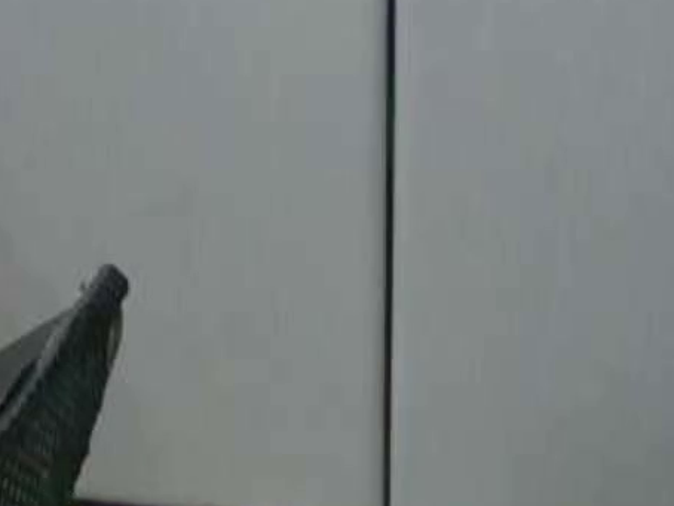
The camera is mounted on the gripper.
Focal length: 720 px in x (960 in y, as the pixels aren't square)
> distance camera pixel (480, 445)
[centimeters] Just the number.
69.3
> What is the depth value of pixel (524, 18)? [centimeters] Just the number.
58.0
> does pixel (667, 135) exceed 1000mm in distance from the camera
no
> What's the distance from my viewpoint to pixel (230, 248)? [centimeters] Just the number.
68.9
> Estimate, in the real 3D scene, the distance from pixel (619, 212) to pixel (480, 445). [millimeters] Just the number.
214
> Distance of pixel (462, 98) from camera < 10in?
no
